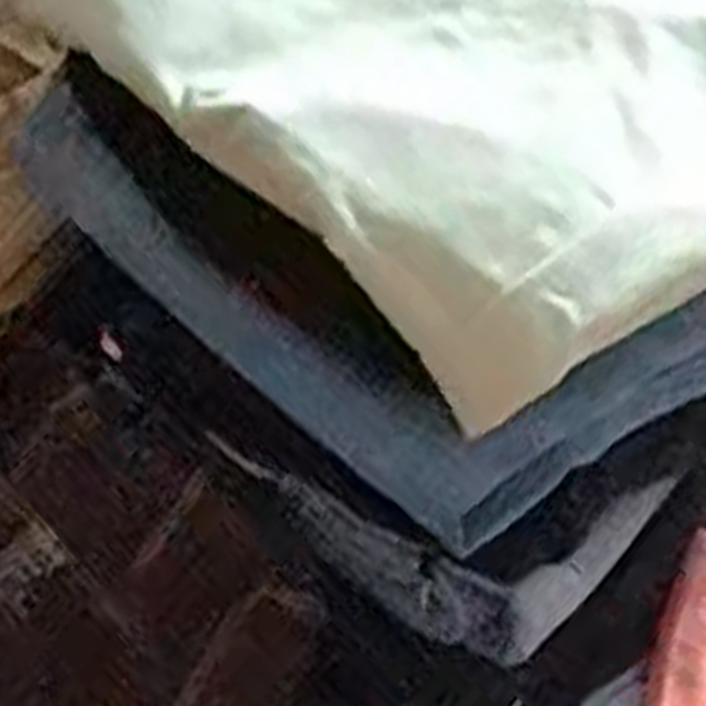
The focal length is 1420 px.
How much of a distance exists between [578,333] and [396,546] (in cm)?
14.5

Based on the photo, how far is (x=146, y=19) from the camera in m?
0.482

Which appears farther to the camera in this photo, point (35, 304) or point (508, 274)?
point (35, 304)

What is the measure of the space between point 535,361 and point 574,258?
36 millimetres

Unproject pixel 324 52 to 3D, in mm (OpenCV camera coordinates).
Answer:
(-10, -102, 490)

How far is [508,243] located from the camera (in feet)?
1.426

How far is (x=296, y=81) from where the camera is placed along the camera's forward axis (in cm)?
47.1

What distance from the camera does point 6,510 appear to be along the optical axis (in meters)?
0.575

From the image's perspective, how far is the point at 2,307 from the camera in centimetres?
61.3

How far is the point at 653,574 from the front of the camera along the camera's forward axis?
587 mm

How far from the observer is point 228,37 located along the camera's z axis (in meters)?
0.487

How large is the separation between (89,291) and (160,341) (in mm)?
40

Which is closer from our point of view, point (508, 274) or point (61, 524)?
point (508, 274)

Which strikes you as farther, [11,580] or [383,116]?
[11,580]

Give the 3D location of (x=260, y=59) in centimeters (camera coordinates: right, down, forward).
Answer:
(-3.1, -9.8, 47.9)

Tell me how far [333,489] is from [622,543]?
11.7 cm

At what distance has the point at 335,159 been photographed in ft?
1.442

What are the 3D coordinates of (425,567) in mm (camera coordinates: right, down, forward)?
(27, 80, 527)

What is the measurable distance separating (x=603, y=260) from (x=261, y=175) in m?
0.109

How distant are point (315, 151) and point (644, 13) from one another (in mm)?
146

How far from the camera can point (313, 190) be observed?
0.435 m
